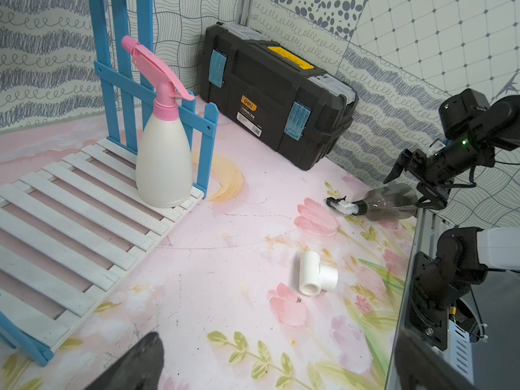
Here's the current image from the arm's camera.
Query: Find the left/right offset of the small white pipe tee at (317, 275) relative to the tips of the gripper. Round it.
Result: My estimate is 6 centimeters to the right.
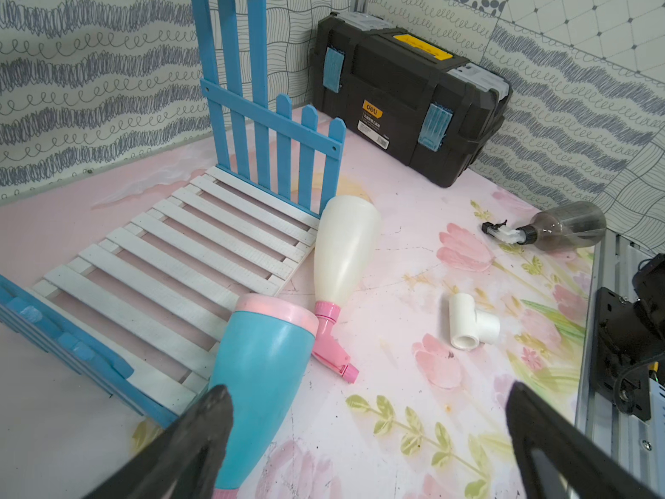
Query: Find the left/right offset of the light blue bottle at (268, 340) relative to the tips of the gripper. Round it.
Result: My estimate is 9 centimeters to the left.
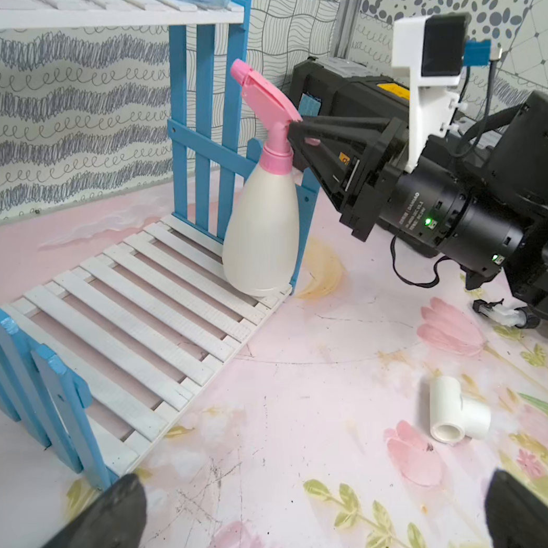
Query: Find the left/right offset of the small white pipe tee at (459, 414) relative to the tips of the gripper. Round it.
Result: My estimate is 15 centimeters to the right.
